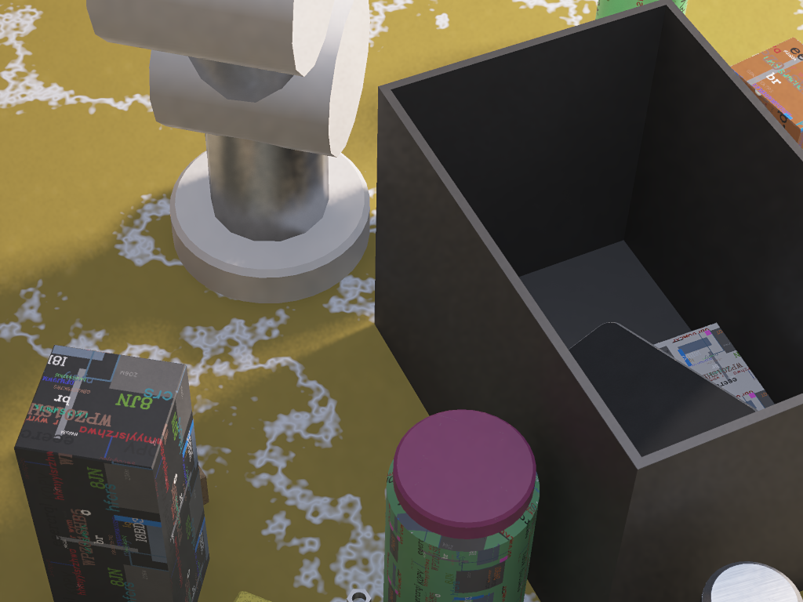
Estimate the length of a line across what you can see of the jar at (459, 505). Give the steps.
Actual size ~ 8.1 cm
Edge pixels: (385, 504), (537, 508)
Size in the image = sqrt((537 - 385)**2 + (508 - 504)**2) = 152 px
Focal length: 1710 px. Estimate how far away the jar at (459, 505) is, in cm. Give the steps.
Distance from the camera = focal length * actual size / size in the image = 1710 * 8.1 / 152 = 91.1 cm
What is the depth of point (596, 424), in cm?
86.2
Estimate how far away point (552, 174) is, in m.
1.13
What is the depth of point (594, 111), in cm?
110.3
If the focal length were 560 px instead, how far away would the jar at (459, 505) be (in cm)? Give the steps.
Distance from the camera = focal length * actual size / size in the image = 560 * 8.1 / 152 = 29.8 cm
